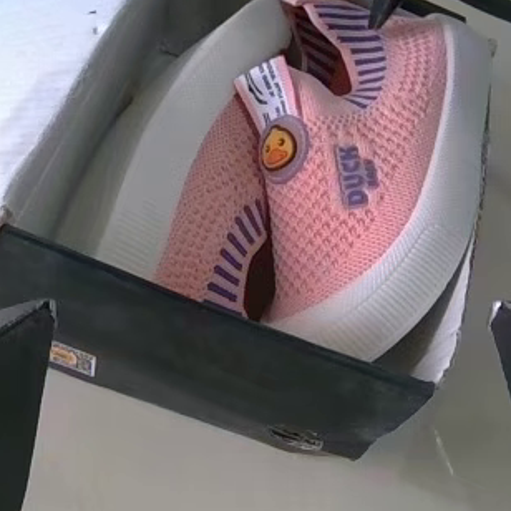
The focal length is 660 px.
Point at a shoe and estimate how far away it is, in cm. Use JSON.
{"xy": [372, 116], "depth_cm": 22.0}
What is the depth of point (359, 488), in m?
0.229
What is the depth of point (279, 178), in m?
0.222
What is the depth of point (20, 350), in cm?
8.6
